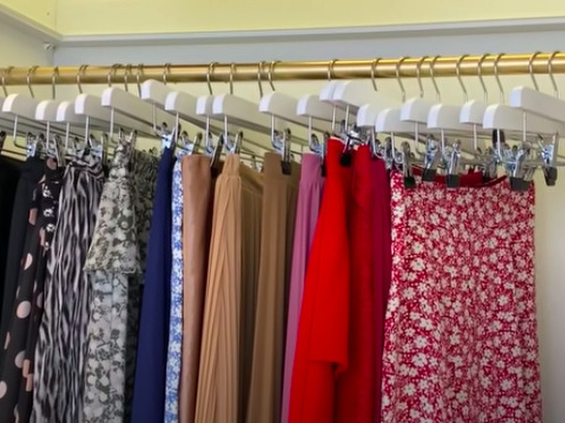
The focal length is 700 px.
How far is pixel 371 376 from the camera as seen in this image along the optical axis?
1.02 meters

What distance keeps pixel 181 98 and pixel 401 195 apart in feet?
1.26

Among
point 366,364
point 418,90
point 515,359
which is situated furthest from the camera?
point 418,90

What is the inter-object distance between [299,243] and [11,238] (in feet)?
1.63

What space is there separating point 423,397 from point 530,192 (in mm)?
492

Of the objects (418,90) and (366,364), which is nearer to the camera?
(366,364)

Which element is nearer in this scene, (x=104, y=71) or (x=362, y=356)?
(x=362, y=356)

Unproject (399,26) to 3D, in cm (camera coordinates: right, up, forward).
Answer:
(27, 43, 162)

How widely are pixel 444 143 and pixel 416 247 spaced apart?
16cm

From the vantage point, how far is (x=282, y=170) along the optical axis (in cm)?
111

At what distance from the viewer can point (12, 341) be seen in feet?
3.63

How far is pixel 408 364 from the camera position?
1009mm

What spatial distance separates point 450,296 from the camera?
1.10 meters

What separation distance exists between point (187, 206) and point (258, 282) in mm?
162

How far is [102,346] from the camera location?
1076mm

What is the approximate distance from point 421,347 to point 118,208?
51 centimetres

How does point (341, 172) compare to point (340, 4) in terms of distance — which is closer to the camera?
point (341, 172)

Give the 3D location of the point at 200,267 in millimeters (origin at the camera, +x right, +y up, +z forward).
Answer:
(-126, -87, 1069)

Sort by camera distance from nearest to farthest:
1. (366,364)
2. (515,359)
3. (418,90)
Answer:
(366,364)
(515,359)
(418,90)

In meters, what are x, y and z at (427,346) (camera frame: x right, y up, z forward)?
(0.21, -0.19, 1.02)

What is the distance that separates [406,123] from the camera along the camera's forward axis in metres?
1.02

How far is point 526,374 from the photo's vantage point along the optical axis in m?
1.28

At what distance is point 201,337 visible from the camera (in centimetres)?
106
